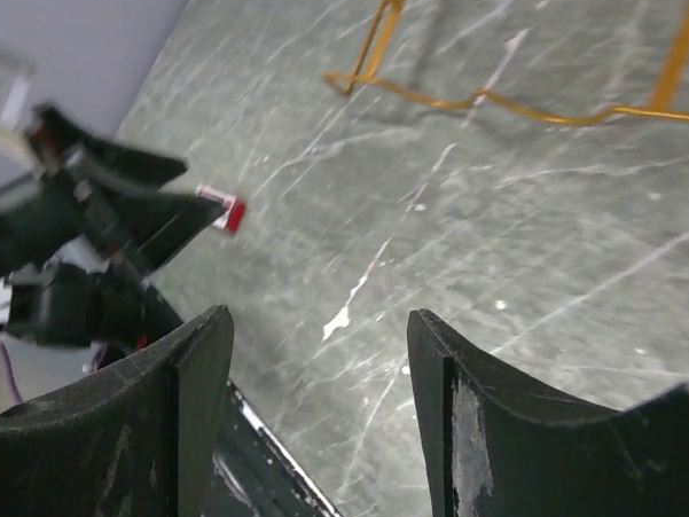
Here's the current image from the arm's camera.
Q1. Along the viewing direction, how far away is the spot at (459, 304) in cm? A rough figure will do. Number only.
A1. 40

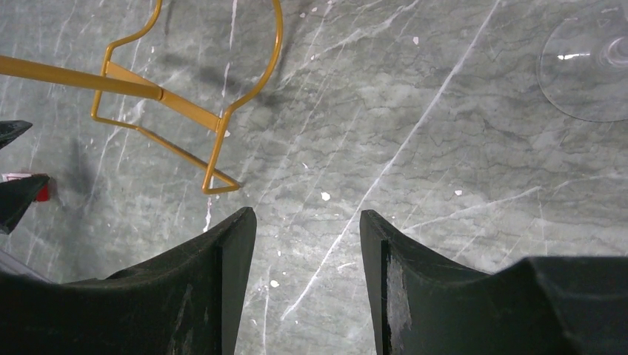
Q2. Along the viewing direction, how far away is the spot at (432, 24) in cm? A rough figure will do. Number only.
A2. 21

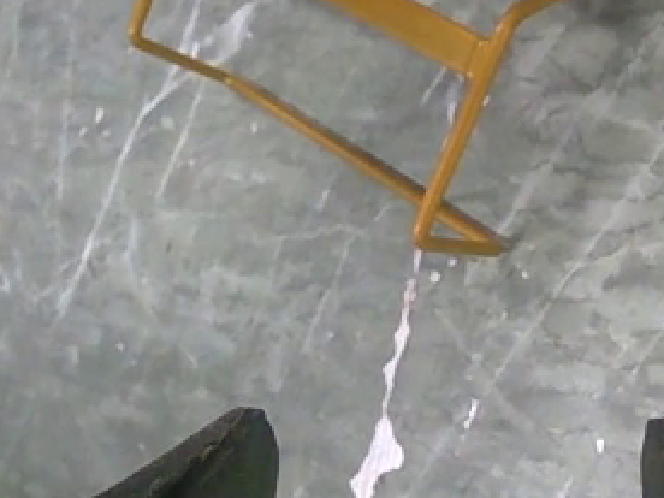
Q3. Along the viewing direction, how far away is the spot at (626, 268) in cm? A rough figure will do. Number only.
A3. 30

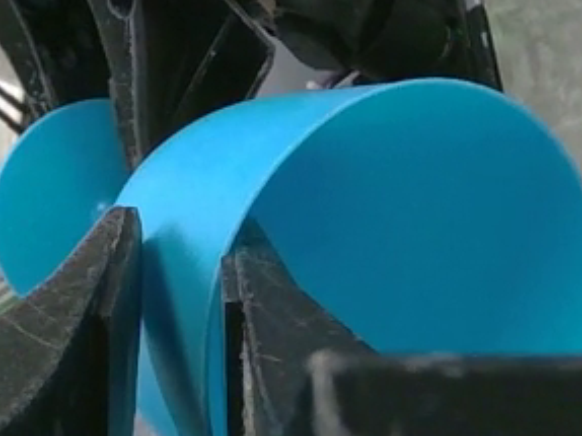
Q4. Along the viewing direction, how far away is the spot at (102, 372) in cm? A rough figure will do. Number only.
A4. 9

